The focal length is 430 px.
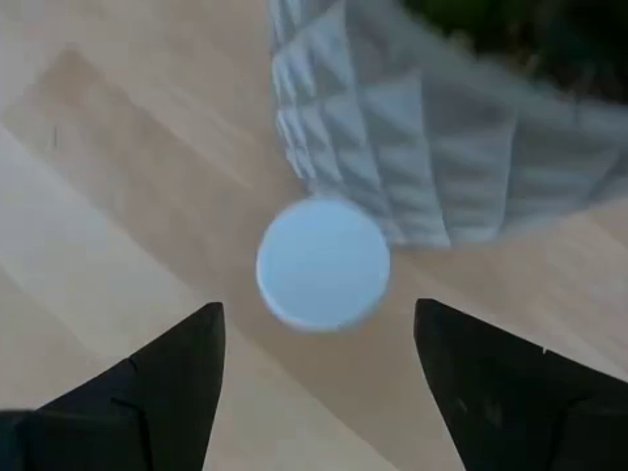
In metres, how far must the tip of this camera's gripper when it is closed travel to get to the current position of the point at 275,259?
0.019

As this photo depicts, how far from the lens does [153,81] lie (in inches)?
7.69

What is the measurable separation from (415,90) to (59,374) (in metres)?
0.178

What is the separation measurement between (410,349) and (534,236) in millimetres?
78

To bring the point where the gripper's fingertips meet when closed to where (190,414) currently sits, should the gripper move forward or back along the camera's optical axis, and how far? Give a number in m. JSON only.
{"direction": "back", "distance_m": 0.034}

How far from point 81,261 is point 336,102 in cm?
14.0

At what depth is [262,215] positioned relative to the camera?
0.190 metres

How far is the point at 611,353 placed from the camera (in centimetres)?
19.5

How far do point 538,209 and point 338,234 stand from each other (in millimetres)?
51

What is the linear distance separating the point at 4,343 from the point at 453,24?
7.91 inches

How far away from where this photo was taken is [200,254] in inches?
7.26

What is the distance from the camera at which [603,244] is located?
20.3cm

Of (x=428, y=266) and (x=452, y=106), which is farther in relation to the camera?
(x=428, y=266)

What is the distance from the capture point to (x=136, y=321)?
17.7cm

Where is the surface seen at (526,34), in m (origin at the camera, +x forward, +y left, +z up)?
(0.077, -0.037, 0.035)

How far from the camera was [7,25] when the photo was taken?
7.59 inches

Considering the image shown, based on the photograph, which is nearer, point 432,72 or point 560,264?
point 432,72

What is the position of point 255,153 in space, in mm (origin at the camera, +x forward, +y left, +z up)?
(195, 27, 38)

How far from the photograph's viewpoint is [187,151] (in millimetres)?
191

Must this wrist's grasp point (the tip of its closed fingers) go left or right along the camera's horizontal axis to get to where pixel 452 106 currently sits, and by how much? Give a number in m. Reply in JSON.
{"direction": "right", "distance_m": 0.024}

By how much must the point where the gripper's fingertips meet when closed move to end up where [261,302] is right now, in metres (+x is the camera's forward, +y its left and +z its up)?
(0.074, 0.024, -0.009)

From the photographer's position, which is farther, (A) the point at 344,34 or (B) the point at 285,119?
(B) the point at 285,119

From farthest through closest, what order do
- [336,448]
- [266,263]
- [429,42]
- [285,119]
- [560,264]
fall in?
1. [560,264]
2. [336,448]
3. [285,119]
4. [266,263]
5. [429,42]

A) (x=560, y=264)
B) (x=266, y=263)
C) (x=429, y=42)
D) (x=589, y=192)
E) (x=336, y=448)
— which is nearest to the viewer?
(x=429, y=42)

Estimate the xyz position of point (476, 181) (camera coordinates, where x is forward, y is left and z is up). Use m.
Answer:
(0.104, -0.038, 0.013)

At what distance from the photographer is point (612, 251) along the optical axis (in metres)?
0.203

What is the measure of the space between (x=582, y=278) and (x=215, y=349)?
17.9cm
